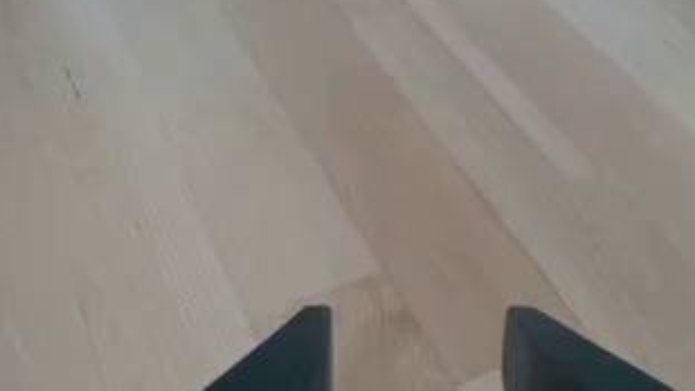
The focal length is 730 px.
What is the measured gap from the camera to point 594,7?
1.157 ft

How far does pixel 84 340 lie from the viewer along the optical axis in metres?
0.23

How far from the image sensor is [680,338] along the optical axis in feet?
0.74

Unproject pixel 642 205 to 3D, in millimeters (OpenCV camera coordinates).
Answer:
(108, 4, 265)

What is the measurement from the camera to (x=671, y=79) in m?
0.32

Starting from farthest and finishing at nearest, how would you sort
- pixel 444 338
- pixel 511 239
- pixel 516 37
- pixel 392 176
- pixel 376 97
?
pixel 516 37
pixel 376 97
pixel 392 176
pixel 511 239
pixel 444 338

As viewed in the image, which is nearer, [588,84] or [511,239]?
[511,239]

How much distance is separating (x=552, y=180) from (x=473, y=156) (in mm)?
31

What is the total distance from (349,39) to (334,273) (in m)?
0.13

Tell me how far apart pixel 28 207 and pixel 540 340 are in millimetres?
220

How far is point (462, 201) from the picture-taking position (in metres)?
0.27

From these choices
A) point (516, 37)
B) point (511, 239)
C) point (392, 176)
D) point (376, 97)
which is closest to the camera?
point (511, 239)

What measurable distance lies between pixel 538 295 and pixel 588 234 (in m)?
0.03

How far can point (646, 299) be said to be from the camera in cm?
23.7

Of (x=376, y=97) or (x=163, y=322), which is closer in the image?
(x=163, y=322)

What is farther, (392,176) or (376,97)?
(376,97)

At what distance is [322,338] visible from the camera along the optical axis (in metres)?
0.09

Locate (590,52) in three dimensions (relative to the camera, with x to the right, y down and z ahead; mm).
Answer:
(109, -64, 329)

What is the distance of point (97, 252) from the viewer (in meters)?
0.25

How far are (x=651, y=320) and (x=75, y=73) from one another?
0.808ft

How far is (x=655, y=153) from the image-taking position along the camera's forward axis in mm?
284

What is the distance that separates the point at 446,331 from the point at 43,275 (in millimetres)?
133

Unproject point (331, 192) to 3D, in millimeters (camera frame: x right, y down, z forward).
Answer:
(-5, -1, 269)
